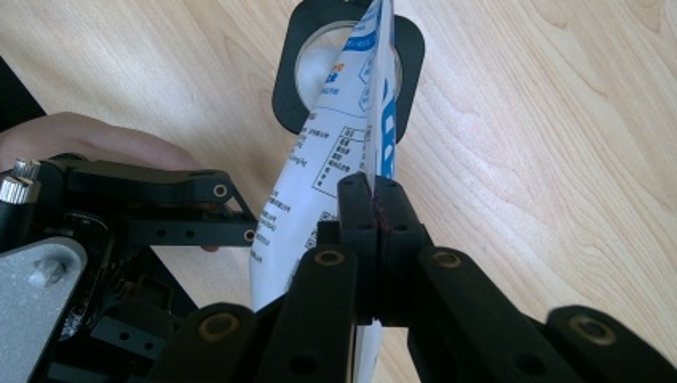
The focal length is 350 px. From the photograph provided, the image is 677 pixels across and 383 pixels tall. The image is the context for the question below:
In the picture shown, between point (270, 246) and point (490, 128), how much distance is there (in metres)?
0.211

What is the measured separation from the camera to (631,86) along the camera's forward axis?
10.93 inches

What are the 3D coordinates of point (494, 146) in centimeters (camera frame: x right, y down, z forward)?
(12.4, -3.6, 27.5)

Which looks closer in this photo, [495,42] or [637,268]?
[495,42]

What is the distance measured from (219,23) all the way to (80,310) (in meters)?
0.212

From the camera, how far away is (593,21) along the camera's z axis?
0.271 metres

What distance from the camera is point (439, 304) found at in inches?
2.47

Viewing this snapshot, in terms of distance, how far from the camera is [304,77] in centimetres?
18.3

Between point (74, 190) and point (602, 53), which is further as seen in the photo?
point (602, 53)

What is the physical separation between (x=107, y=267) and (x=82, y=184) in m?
0.033

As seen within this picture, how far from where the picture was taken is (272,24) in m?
0.256

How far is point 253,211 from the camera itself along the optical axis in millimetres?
268

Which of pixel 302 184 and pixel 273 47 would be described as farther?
pixel 273 47

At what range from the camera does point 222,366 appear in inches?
1.89

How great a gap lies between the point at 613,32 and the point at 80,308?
1.255ft

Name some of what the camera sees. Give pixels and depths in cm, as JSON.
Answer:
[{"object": "round white container", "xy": [320, 64], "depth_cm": 18.4}, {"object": "black square holder", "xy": [288, 104], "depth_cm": 18.2}]

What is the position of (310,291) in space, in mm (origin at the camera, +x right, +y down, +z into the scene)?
(-5, 18, 63)

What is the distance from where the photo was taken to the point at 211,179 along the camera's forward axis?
0.133m
